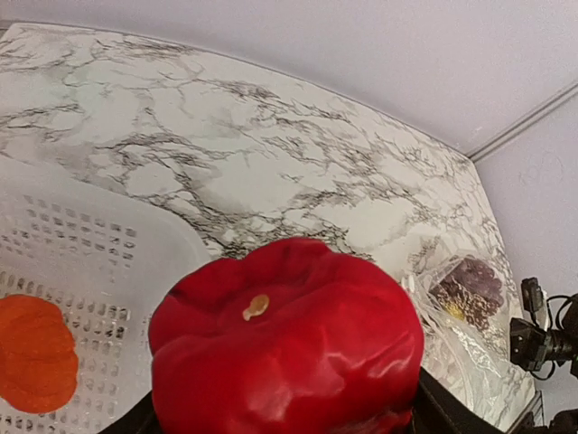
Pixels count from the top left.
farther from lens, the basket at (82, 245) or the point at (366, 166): The point at (366, 166)
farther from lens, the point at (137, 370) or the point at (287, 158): The point at (287, 158)
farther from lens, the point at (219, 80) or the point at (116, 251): The point at (219, 80)
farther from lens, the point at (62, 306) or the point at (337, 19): The point at (337, 19)
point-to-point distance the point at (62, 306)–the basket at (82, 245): 71 millimetres
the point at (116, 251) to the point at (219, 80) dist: 306 millimetres
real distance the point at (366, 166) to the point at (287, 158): 151 millimetres
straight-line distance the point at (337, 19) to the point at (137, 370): 525 millimetres
